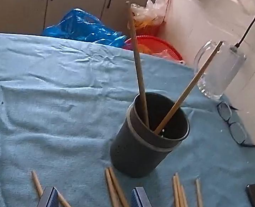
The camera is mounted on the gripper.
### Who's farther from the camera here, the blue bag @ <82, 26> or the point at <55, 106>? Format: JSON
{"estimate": "blue bag @ <82, 26>"}

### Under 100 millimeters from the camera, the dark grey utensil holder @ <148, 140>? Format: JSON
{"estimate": false}

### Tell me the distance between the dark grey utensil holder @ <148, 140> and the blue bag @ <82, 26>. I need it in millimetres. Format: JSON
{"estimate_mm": 727}

